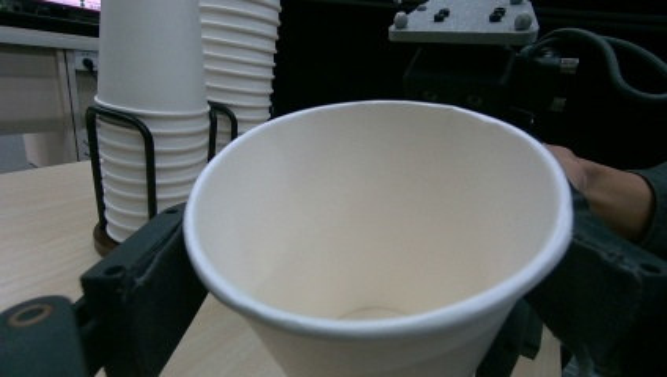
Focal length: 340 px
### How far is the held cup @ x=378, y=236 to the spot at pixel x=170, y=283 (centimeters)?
6.8 centimeters

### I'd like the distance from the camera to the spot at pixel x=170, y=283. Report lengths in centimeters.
7.3 centimeters

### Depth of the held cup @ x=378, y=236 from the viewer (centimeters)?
11.8 centimeters

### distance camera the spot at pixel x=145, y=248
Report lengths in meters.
0.070 meters

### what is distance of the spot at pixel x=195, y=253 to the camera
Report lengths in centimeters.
6.7 centimeters

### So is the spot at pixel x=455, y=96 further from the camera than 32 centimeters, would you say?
nope

